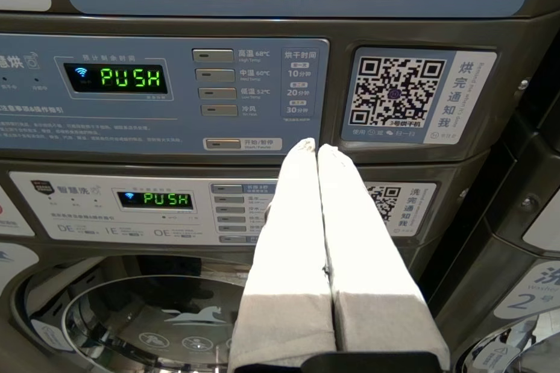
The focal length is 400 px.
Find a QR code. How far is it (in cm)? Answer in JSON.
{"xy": [396, 84], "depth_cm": 29.0}
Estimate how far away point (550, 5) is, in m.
0.257
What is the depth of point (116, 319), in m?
0.634
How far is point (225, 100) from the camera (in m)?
0.289
